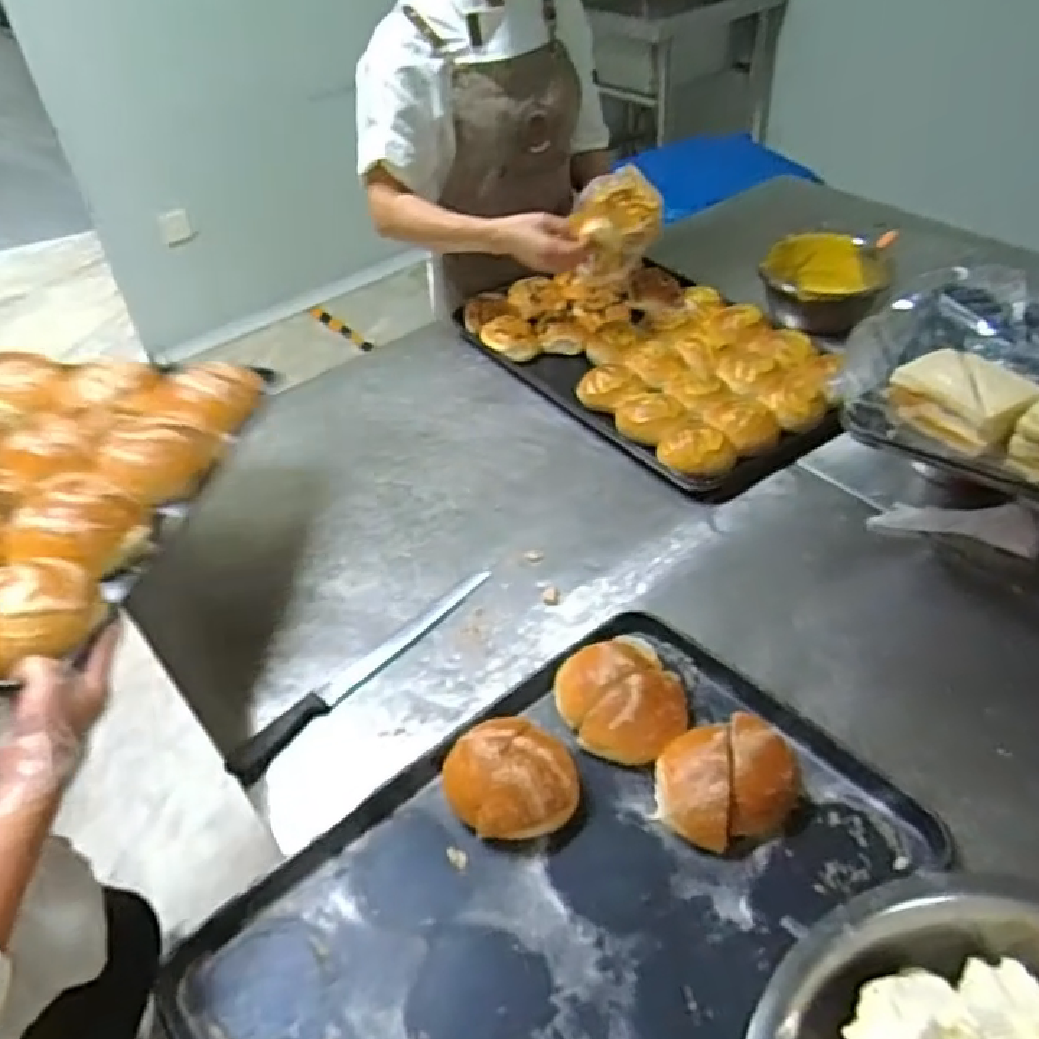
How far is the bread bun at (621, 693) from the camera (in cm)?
88.3
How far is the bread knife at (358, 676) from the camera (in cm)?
96.5
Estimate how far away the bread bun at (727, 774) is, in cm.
81.1
